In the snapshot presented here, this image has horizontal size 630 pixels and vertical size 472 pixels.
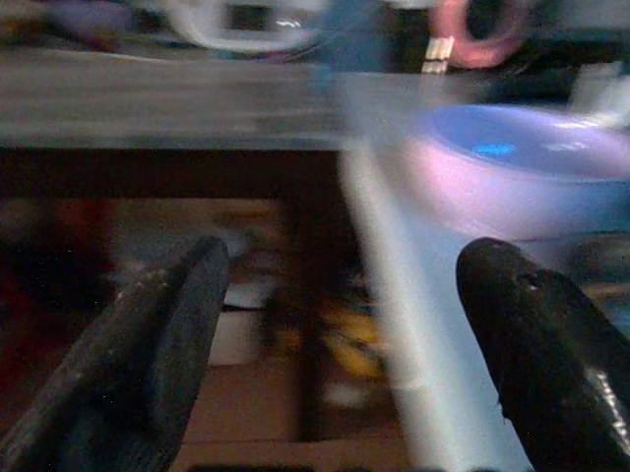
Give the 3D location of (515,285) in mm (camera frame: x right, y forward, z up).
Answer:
(36, 73, -9)

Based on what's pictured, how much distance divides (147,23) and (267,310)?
658mm

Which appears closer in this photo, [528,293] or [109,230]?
[528,293]

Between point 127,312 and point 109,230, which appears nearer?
point 127,312

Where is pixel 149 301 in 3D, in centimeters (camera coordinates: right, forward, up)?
(-2.8, 6.5, -1.0)

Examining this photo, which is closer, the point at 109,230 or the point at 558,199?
the point at 558,199

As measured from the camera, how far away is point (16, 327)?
85.9cm

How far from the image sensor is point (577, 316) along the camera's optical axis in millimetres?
63

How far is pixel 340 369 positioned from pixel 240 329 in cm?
27.4

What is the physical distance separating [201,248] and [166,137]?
37.5 centimetres

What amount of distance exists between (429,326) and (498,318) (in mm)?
148

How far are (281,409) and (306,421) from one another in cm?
10.7

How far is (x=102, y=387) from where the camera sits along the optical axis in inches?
2.15

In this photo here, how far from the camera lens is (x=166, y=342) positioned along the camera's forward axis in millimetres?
63

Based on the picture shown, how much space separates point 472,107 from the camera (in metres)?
0.328

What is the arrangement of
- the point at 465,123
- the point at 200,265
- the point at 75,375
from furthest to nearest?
the point at 465,123 > the point at 200,265 > the point at 75,375

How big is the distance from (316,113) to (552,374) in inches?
18.25

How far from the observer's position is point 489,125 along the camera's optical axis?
1.080 feet

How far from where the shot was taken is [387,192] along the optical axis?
334mm

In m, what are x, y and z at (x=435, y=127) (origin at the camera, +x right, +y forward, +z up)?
(0.090, 0.307, 0.085)

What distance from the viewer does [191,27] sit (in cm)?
70.1

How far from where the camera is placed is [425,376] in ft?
0.653

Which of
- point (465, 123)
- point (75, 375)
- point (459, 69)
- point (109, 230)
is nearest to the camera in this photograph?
point (75, 375)
